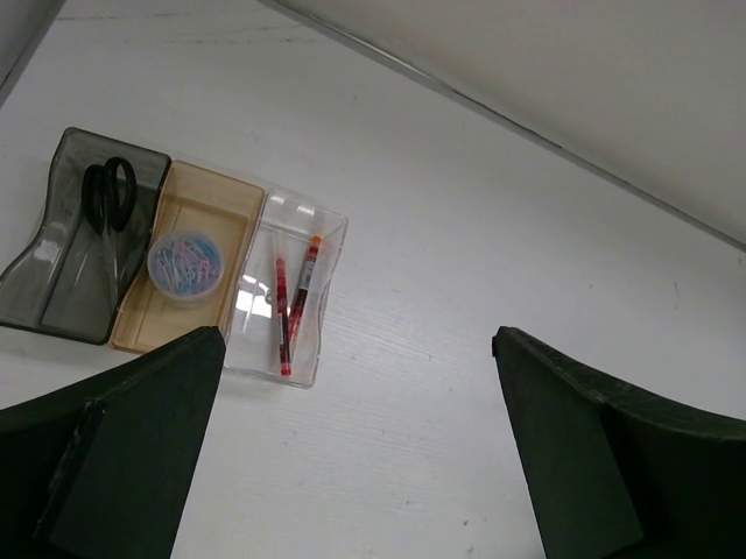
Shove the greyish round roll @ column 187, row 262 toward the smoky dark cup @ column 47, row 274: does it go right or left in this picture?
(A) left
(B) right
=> (A)
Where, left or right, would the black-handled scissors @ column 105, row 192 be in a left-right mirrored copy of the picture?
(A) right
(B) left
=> (A)
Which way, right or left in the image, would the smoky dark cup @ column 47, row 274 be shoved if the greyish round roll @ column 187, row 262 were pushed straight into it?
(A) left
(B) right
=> (A)
